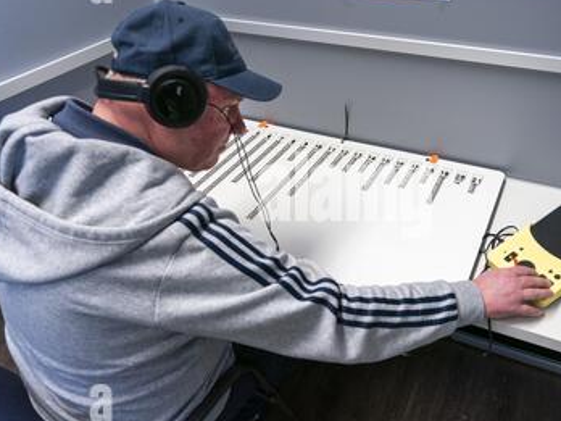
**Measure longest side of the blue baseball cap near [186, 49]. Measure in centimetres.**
27.0 cm or so.

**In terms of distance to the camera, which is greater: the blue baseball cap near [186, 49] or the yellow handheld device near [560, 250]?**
My answer is the yellow handheld device.

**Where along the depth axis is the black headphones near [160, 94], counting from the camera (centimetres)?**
The black headphones near [160, 94] sits about 88.6 cm away.

